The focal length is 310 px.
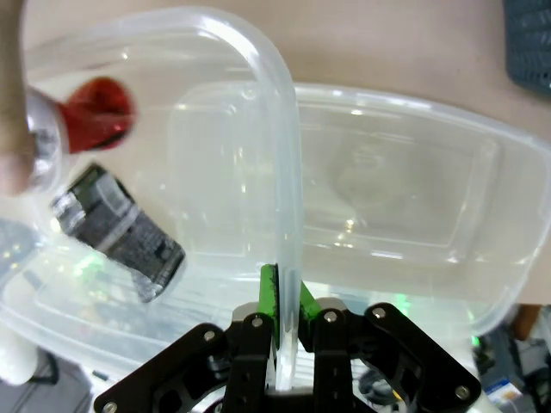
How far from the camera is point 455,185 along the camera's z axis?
295mm

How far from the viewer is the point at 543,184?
26.6 centimetres

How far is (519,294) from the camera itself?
33.3 cm

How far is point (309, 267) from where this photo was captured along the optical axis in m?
0.380

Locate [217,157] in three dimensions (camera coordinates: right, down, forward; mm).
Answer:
(-62, -58, 325)

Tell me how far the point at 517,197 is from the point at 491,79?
138mm

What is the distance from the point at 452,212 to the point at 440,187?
0.114 ft

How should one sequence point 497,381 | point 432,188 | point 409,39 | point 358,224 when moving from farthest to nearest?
point 497,381, point 358,224, point 432,188, point 409,39

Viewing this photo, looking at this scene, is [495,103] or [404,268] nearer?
[495,103]

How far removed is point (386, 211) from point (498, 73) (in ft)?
0.636

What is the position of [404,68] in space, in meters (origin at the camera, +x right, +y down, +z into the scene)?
(0.121, -0.137, 0.258)

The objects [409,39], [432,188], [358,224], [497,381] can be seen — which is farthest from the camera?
[497,381]

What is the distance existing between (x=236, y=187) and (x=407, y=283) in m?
0.239

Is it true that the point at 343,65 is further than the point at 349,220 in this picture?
No

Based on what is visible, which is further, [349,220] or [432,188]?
[349,220]

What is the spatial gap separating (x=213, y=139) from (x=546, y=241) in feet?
1.409

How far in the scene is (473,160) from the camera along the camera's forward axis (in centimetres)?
27.9

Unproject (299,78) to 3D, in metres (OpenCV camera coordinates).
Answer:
(0.023, -0.130, 0.284)

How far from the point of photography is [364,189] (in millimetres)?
321

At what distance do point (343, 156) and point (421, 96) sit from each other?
0.331 ft

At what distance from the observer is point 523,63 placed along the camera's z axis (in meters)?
0.192

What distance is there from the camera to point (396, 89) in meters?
0.269

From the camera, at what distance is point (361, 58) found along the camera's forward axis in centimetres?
26.3
